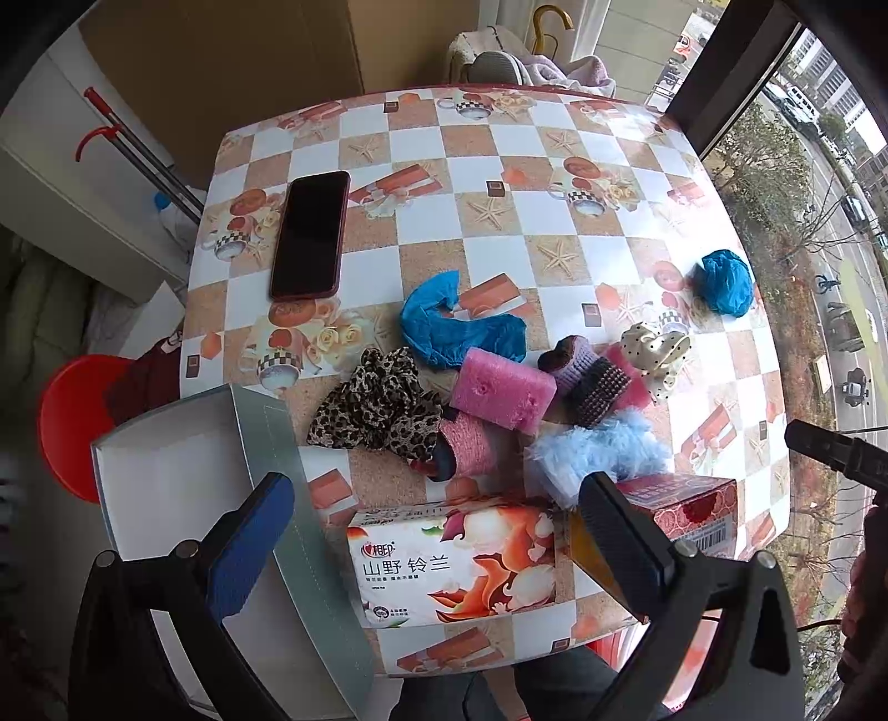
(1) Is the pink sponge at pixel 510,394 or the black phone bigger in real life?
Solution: The black phone.
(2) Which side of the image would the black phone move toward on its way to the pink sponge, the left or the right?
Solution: Right.
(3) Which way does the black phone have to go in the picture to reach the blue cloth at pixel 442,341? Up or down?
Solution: Down.
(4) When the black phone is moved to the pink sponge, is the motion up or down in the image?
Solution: Down.
